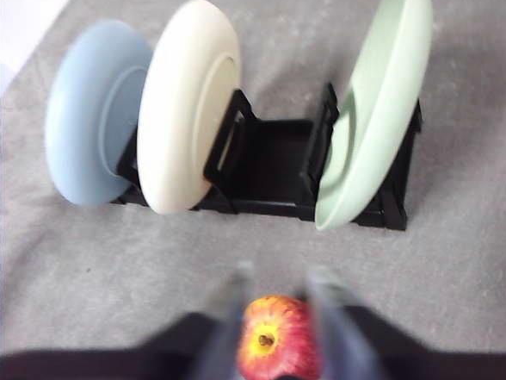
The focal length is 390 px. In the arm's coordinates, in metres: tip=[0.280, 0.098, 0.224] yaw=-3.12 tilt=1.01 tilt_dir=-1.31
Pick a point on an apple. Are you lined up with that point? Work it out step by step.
Apple: pixel (277, 347)
Going straight down, the gripper lands at: (375, 378)
Offset right in the picture: about -0.058 m
Offset up in the picture: about 0.013 m
Picture right, in the arm's axes = (cos(yaw), sin(yaw)) = (cos(-3.12), sin(-3.12)) = (-1.000, -0.022)
Picture up, in the arm's axes = (-sin(yaw), cos(yaw)) = (0.022, -1.000)
Move = offset right * picture right + offset up * picture up = -0.058 * (-1.000, -0.022) + 0.013 * (0.022, -1.000) = (0.058, -0.012) m
New position = tip + move = (0.280, 0.098) + (0.058, -0.012) = (0.338, 0.086) m
Length of the move = sqrt(0.058^2 + (-0.012)^2) = 0.059 m
Lined up (within 0.02 m)? 0.059 >= 0.02, so no
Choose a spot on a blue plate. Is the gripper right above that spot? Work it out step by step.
Blue plate: pixel (99, 81)
Going straight down, the gripper lands at: (375, 378)
Offset right in the picture: about -0.196 m
Offset up in the picture: about 0.235 m
Picture right, in the arm's axes = (cos(yaw), sin(yaw)) = (cos(-3.12), sin(-3.12)) = (-1.000, -0.022)
Picture up, in the arm's axes = (-sin(yaw), cos(yaw)) = (0.022, -1.000)
Move = offset right * picture right + offset up * picture up = -0.196 * (-1.000, -0.022) + 0.235 * (0.022, -1.000) = (0.201, -0.231) m
New position = tip + move = (0.280, 0.098) + (0.201, -0.231) = (0.481, -0.133) m
Length of the move = sqrt(0.201^2 + (-0.231)^2) = 0.306 m
Lined up (within 0.02 m)? 0.306 >= 0.02, so no
